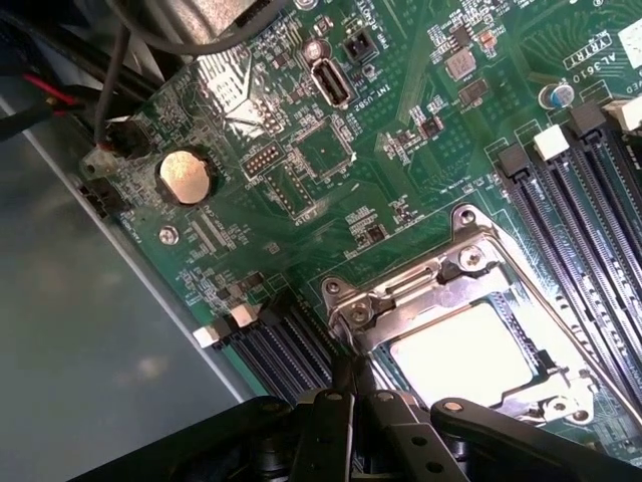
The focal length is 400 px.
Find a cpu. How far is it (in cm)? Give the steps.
Location: (462, 349)
Edge pixels: (415, 389), (511, 334)
Size in the image = √((511 - 415)² + (389 - 334)²) = 111 px
Physical size ≈ 4.2 cm
Distance from the camera = focal length · physical size / size in the image = 400 · 4.2 / 111 = 15.1 cm
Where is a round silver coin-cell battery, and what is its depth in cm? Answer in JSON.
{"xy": [187, 179], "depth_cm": 14.6}
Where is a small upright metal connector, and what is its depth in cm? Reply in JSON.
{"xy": [332, 82], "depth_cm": 11.7}
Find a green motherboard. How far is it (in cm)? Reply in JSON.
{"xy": [401, 109], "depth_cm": 12.8}
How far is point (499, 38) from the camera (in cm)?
11.6
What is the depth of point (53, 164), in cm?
15.2
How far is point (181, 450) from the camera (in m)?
0.081
